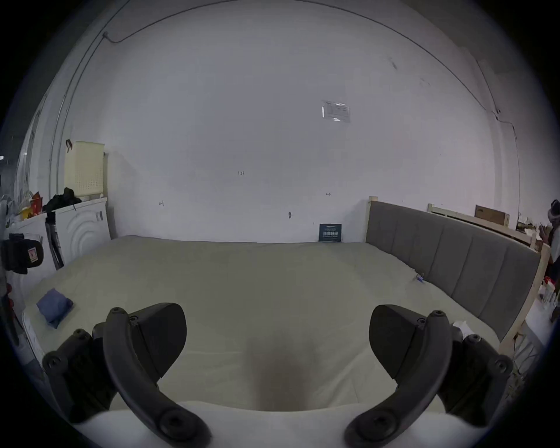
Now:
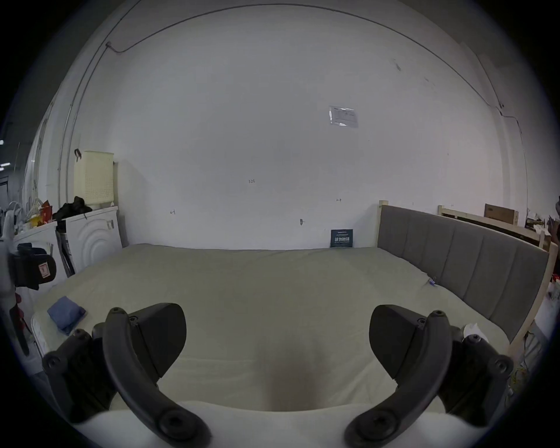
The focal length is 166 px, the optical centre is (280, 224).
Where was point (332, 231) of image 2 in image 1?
[321, 225]
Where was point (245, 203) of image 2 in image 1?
[234, 196]
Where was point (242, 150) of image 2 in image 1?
[233, 142]
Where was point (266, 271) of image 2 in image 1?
[254, 264]
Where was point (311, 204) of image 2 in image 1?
[300, 198]
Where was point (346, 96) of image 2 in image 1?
[340, 92]
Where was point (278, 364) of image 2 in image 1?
[266, 357]
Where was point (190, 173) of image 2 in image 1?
[179, 164]
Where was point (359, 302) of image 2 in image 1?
[347, 296]
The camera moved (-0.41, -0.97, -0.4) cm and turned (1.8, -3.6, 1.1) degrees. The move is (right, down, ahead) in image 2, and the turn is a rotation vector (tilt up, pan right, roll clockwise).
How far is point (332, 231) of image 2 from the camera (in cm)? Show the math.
Same point in image 1: (321, 225)
Lens distortion: small
Corrected for the turn = (321, 225) rotated by (-1.8, 3.6, -1.1) degrees = (332, 229)
Shift in y = 229 - 231 = -2 px, too small to triangulate
Estimated depth ~ 116.6 cm
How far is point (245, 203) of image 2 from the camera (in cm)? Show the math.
Same point in image 1: (234, 196)
Lens distortion: small
Corrected for the turn = (234, 196) rotated by (-1.8, 3.6, -1.1) degrees = (245, 202)
Shift in y = 202 - 203 = -1 px, too small to triangulate
Estimated depth ~ 111.2 cm
